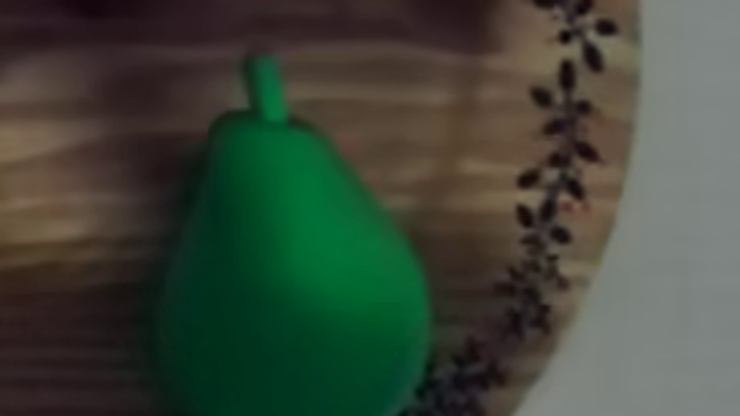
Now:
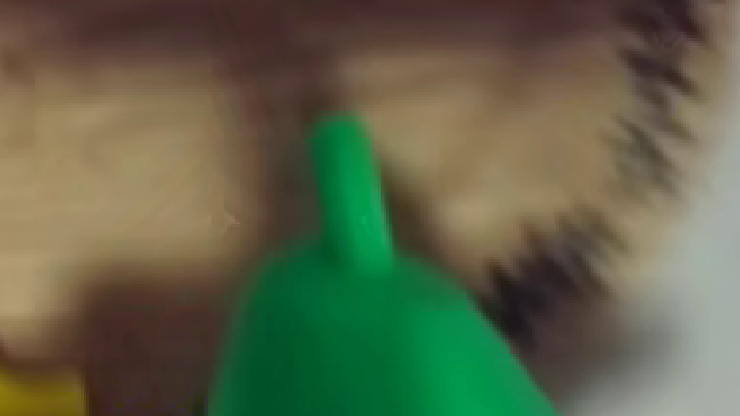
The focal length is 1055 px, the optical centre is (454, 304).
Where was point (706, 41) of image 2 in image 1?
[596, 199]
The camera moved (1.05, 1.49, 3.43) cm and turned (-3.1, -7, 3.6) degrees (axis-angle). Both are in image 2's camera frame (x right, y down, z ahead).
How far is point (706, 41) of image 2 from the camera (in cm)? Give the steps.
In image 1: (596, 199)
Lens distortion: too large to triangulate
Estimated depth ~ 23.4 cm
